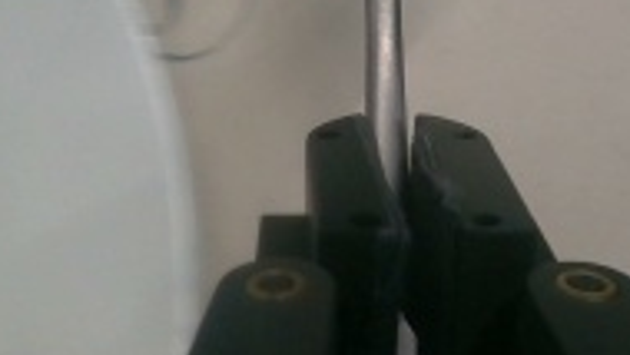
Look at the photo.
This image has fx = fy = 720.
**distance from camera to the surface at (605, 170)?**
about 15.6 cm

**Which is closer: the surface at (399, 227), the surface at (349, 94)?**
the surface at (399, 227)

**Tell me if the surface at (84, 260) is beyond 30 cm from the camera. Reply YES or NO.**
NO

**Distance of the surface at (552, 58) from the lens?**
about 16.0 cm

**What's the distance from my viewpoint to the surface at (177, 4)?**
about 15.0 cm

**From where this photo was taken, how far away is the surface at (436, 81)?**
about 15.5 cm

**What is the distance between the surface at (177, 4) and the surface at (399, 227), measured point to point?**
about 8.5 cm

